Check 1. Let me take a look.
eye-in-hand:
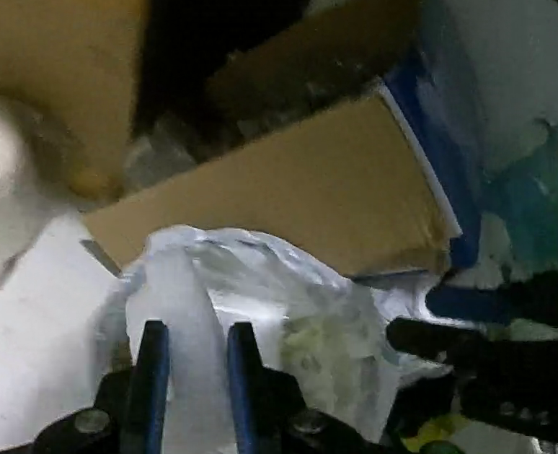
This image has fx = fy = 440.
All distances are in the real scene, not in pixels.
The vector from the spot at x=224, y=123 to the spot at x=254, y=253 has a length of 27.9 centimetres.
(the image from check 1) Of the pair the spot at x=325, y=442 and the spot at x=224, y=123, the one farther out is the spot at x=224, y=123.
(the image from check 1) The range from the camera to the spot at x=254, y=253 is 35.3 centimetres.
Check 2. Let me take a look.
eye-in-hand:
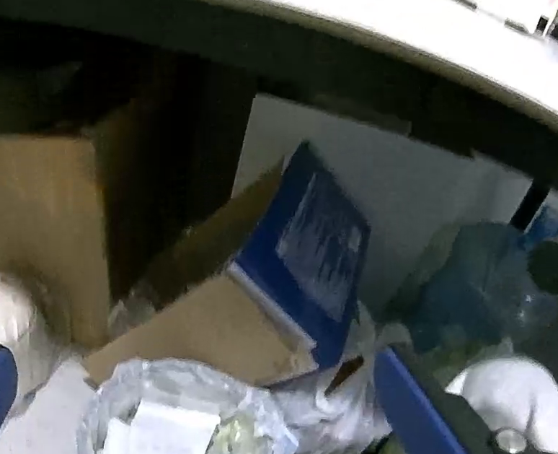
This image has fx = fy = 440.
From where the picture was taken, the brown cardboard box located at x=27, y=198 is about 52.8 centimetres away.
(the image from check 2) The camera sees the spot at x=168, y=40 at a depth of 25.5 centimetres.
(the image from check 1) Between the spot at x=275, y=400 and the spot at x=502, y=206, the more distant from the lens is the spot at x=502, y=206.
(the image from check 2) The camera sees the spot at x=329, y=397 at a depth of 55.7 centimetres.
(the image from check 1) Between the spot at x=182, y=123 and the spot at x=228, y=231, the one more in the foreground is the spot at x=228, y=231.
